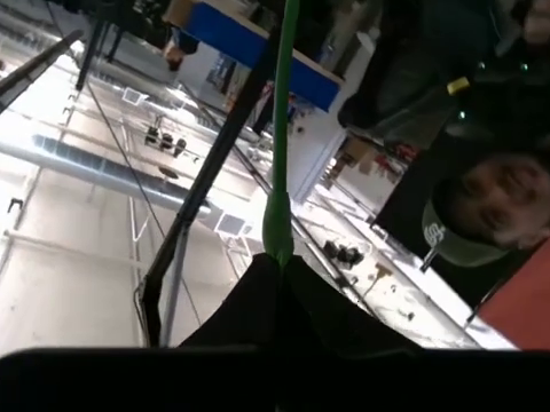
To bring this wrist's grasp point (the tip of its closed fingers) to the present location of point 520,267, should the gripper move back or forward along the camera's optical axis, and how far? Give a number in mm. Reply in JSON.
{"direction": "forward", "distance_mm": 1872}

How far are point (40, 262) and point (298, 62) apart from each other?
2.363 m

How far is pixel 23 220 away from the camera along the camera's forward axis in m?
2.806

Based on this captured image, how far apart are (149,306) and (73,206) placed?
9.295 ft

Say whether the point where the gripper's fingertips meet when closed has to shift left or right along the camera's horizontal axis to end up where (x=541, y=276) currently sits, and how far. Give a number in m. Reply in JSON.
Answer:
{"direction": "right", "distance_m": 1.266}

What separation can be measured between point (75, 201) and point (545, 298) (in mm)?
3505

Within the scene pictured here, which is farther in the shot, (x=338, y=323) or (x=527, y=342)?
(x=527, y=342)

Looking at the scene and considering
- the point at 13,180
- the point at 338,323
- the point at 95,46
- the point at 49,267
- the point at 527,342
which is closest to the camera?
the point at 338,323

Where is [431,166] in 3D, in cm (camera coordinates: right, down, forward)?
(103.2, -26.2, 256.7)

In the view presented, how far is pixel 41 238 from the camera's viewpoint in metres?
2.765

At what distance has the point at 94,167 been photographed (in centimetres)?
333.0

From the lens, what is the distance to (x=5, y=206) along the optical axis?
279.8 centimetres

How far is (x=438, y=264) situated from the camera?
2.494m

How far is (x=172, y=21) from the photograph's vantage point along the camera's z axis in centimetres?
249.4

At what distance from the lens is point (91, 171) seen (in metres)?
3.313

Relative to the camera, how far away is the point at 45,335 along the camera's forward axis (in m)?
2.212

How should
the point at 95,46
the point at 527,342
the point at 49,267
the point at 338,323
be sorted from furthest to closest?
the point at 49,267 > the point at 527,342 > the point at 95,46 > the point at 338,323

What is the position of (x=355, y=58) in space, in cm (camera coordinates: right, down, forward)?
(55.4, -102.3, 264.3)

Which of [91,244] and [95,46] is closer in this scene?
[95,46]

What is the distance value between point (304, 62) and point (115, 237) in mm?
2209

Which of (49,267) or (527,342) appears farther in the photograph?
(49,267)

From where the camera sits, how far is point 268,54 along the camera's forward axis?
2.586ft

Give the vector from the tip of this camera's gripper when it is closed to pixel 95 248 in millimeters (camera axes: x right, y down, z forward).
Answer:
(-1528, 347, 2921)

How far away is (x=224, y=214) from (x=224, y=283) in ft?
2.982

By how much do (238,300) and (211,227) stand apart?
14.024 feet

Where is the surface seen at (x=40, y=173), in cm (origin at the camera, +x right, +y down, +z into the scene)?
(-225.0, -31.3, 337.0)

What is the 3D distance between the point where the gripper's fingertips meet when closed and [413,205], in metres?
2.787
